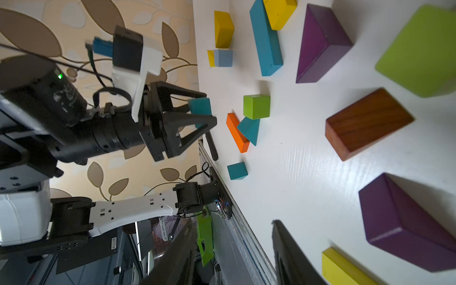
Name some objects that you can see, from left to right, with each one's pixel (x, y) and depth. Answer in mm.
1. blue rectangular block: [202, 106]; 244 mm
2. blue rectangular block: [223, 58]; 310 mm
3. yellow block: [224, 29]; 289 mm
4. blue rectangular block: [238, 171]; 333 mm
5. orange block: [242, 143]; 308 mm
6. green block: [256, 106]; 224 mm
7. blue rectangular block: [269, 52]; 196 mm
8. purple triangular block: [325, 41]; 117 mm
9. yellow block: [337, 270]; 156 mm
10. brown wooden block: [368, 120]; 109 mm
11. purple triangular block: [394, 223]; 97 mm

